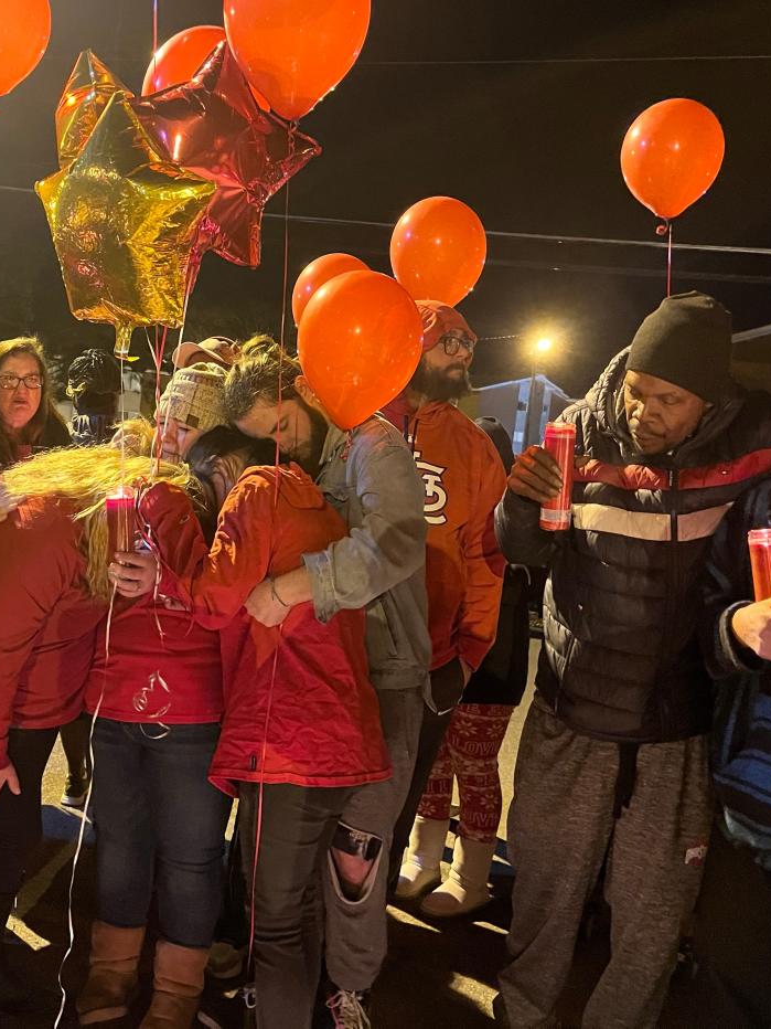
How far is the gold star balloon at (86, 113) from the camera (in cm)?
255.3
